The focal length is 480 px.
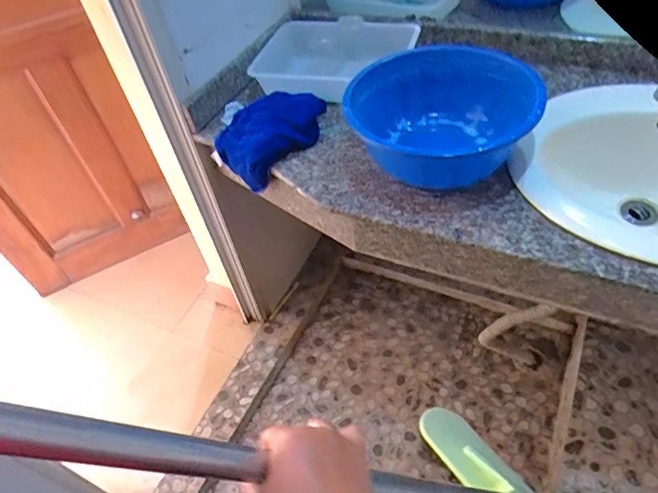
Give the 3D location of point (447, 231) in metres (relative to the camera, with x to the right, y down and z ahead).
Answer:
(0.178, -0.022, 0.723)

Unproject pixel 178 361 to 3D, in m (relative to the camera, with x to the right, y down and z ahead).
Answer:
(-0.417, 0.320, 1.341)

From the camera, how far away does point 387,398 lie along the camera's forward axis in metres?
1.281

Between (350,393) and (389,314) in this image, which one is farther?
(389,314)

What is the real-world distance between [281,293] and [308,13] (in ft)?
2.530

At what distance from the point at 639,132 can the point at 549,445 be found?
765 mm

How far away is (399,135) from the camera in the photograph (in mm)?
868

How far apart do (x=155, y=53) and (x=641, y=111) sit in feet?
2.928

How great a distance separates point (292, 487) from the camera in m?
0.346

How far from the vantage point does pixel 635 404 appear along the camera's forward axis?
3.503ft

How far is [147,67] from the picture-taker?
971mm

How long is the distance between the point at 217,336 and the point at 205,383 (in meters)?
0.137

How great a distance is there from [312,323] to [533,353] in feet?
2.056

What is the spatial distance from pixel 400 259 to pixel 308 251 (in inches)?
27.89

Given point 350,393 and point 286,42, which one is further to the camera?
point 350,393

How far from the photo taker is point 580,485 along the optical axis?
97.5 cm

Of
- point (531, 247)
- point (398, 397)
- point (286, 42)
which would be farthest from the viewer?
point (398, 397)

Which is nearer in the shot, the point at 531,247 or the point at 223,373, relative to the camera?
the point at 531,247

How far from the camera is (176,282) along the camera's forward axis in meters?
1.554

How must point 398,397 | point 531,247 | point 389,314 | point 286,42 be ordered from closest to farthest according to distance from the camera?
1. point 531,247
2. point 286,42
3. point 398,397
4. point 389,314

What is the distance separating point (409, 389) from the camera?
1.296 metres

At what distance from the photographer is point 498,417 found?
1231 millimetres

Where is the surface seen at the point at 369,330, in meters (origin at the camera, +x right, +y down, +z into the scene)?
(0.119, 0.248, 1.425)
